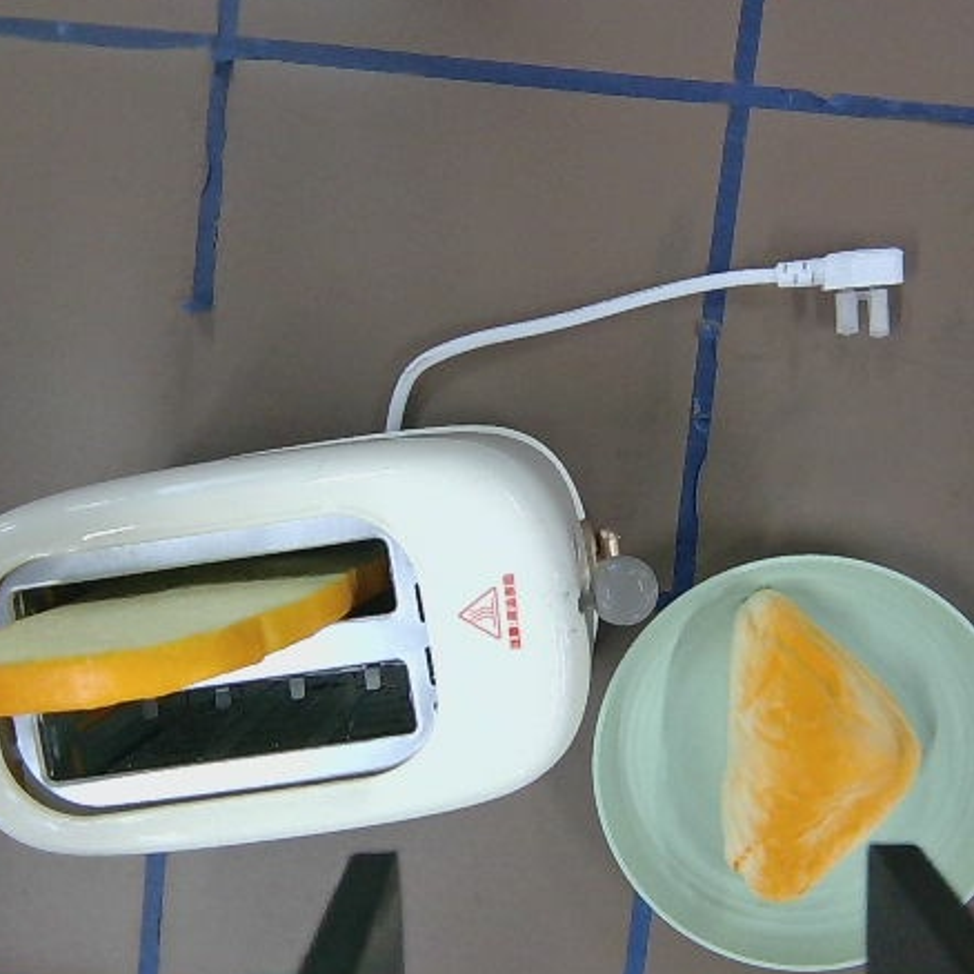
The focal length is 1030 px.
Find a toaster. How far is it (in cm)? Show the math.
Location: (428, 706)
Opposite edges: (266, 451), (329, 831)
Apparent size = √((329 - 266)² + (831 - 451)²) = 385 px
Real size ≈ 13.0 cm
Depth = focal length · real size / apparent size = 1030 · 13.0 / 385 = 34.8 cm
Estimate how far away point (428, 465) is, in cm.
34.1
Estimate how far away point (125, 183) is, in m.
0.49
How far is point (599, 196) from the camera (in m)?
0.48
